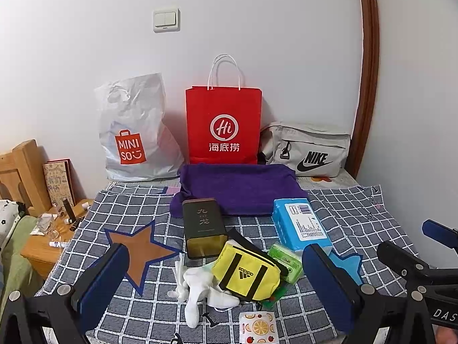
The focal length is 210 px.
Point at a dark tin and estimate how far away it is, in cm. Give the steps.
Position in the image: (203, 227)
Edge pixels: (183, 230), (225, 227)
Size in pixels = sqrt((225 - 183)**2 + (230 - 227)**2) = 42 px
Physical size ~ 7.9 cm
Distance from the camera = focal length * physical size / size in pixels = 210 * 7.9 / 42 = 39.5 cm
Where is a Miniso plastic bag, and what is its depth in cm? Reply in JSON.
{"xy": [134, 134], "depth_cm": 52.3}
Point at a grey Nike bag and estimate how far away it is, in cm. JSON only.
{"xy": [307, 151], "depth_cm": 64.7}
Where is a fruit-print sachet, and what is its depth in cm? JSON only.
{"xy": [258, 322], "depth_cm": 27.8}
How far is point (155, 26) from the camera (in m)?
0.521
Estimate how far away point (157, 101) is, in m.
0.511
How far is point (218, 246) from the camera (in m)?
0.392
